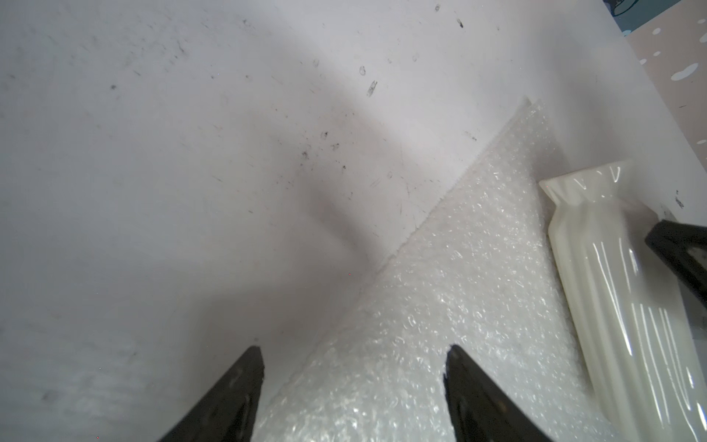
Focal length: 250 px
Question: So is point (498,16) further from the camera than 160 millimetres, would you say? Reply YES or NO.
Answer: YES

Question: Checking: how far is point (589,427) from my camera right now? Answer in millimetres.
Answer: 198 millimetres

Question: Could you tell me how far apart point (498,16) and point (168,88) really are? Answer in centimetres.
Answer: 26.1 centimetres

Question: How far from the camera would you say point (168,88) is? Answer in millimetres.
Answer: 103 millimetres

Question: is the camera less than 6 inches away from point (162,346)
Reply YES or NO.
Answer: YES

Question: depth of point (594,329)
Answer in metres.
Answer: 0.182 metres

